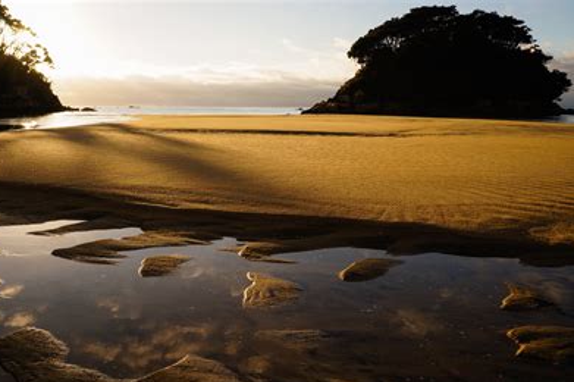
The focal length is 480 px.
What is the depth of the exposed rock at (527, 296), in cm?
327.7
